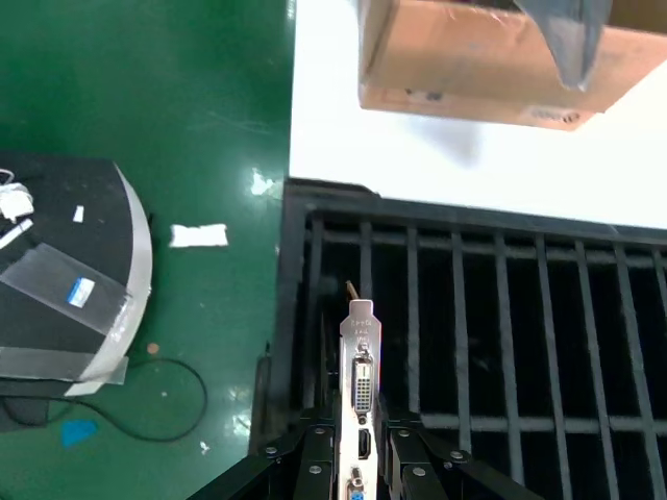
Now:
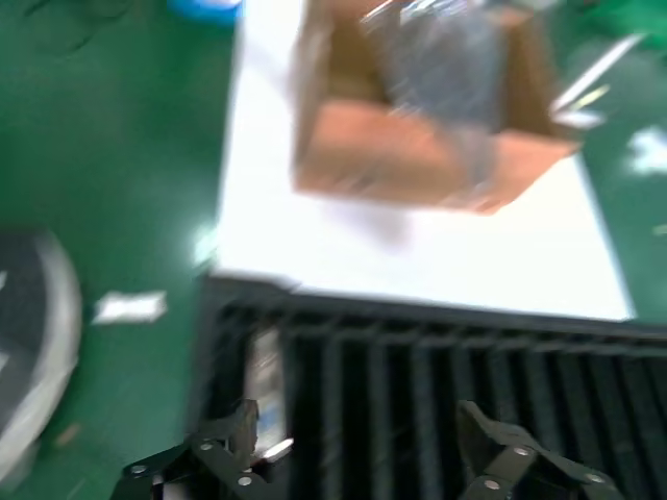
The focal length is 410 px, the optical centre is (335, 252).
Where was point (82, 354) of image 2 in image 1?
[156, 282]
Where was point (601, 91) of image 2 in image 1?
out of view
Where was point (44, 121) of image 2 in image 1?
[103, 58]
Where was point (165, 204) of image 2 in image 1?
[222, 138]
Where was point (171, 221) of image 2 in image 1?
[229, 155]
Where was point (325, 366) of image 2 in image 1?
[408, 273]
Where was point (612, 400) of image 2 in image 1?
out of view
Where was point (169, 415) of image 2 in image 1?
[237, 338]
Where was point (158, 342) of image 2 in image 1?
[224, 271]
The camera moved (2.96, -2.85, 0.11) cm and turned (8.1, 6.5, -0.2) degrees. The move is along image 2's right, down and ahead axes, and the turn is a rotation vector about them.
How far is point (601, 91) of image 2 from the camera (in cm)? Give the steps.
Same point in image 1: out of view, so can't triangulate
Estimated depth ≈ 221.0 cm
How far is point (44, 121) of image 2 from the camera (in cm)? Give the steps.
Same point in image 1: (103, 58)
Lens distortion: small
With the camera's turn undone = (103, 58) rotated by (-8.1, -6.5, 0.2) degrees = (53, 113)
Disparity in x = 53 - 44 = 9 px, too small to triangulate
Estimated depth ≈ 120.8 cm
